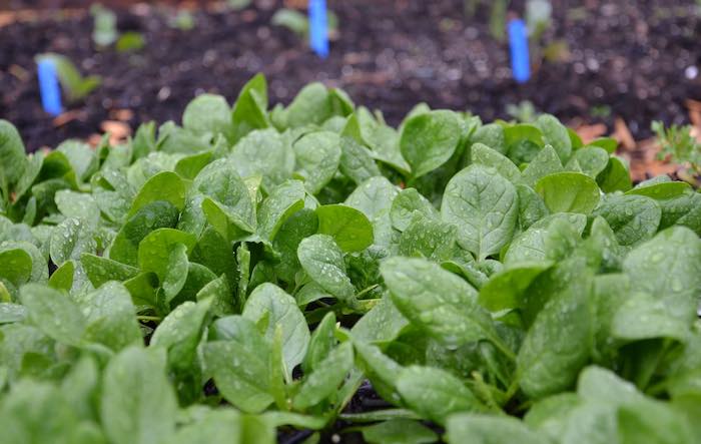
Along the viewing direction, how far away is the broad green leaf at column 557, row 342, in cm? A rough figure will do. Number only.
60
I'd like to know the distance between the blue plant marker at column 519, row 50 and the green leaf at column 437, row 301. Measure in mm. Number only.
1116
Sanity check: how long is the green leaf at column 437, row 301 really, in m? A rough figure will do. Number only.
0.07
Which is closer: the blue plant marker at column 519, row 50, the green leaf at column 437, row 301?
green leaf
